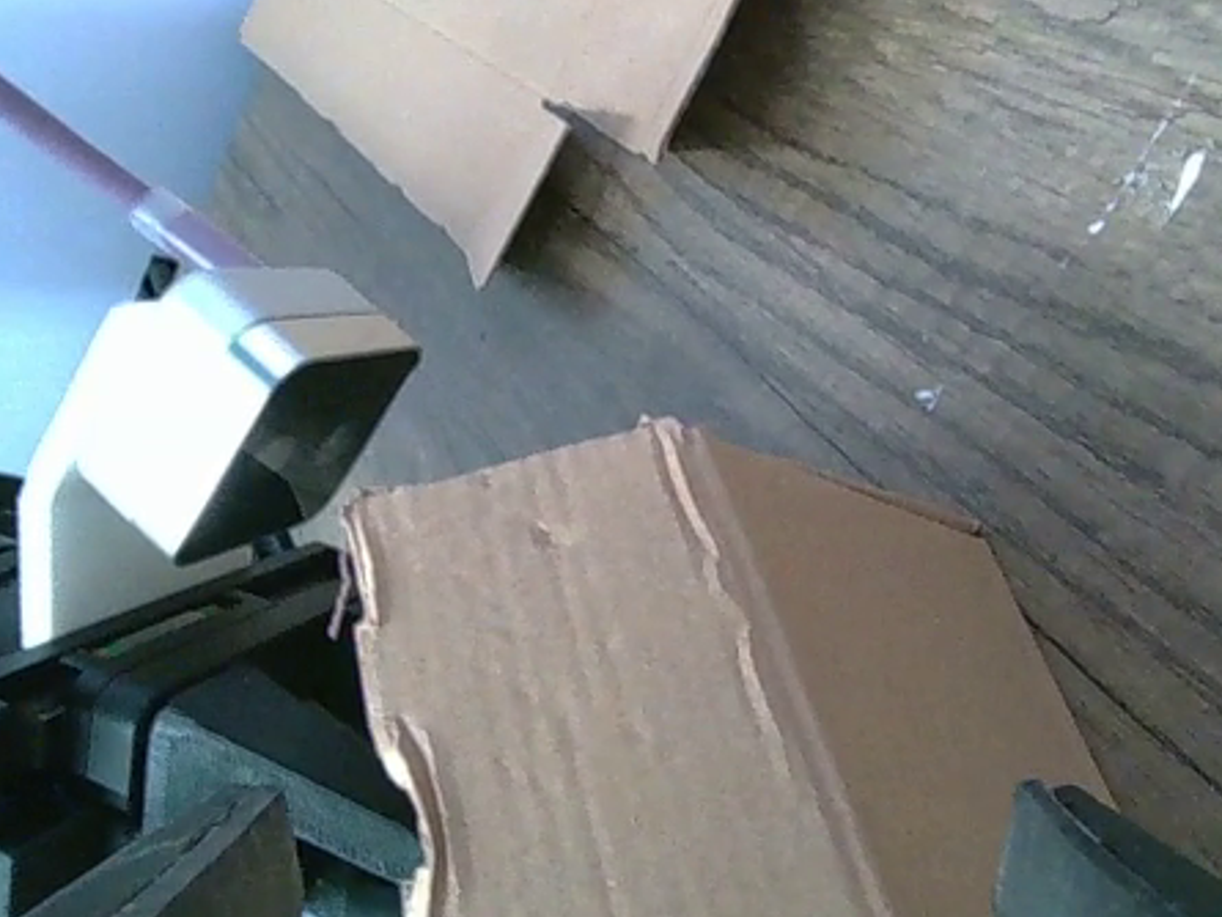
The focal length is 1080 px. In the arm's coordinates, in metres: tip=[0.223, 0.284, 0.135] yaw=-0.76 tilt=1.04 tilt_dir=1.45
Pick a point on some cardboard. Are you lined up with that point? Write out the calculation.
Cardboard: pixel (712, 706)
Where the gripper would land if it went straight down: (889, 842)
Offset right in the image ≈ -0.016 m
Offset up in the image ≈ 0.015 m
Image right, in the arm's axes = (cos(yaw), sin(yaw)) = (cos(-0.76), sin(-0.76)) = (0.725, -0.689)
Image up, in the arm's axes = (-sin(yaw), cos(yaw)) = (0.689, 0.725)
Move = offset right * image right + offset up * image up = -0.016 * (0.725, -0.689) + 0.015 * (0.689, 0.725) = (-0.001, 0.022) m
New position = tip + move = (0.223, 0.284) + (-0.001, 0.022) = (0.222, 0.306) m
Length of the move = sqrt((-0.001)^2 + 0.022^2) = 0.022 m
Lined up (within 0.02 m)? 0.022 >= 0.02, so no
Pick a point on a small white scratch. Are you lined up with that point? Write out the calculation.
Small white scratch: pixel (1195, 160)
Where the gripper would land if it went straight down: (889, 842)
Offset right in the image ≈ 0.021 m
Offset up in the image ≈ 0.118 m
Image right, in the arm's axes = (cos(yaw), sin(yaw)) = (cos(-0.76), sin(-0.76)) = (0.725, -0.689)
Image up, in the arm's axes = (-sin(yaw), cos(yaw)) = (0.689, 0.725)
Move = offset right * image right + offset up * image up = 0.021 * (0.725, -0.689) + 0.118 * (0.689, 0.725) = (0.097, 0.071) m
New position = tip + move = (0.223, 0.284) + (0.097, 0.071) = (0.320, 0.355) m
Length of the move = sqrt(0.097^2 + 0.071^2) = 0.120 m
Lined up (within 0.02 m)? 0.120 >= 0.02, so no
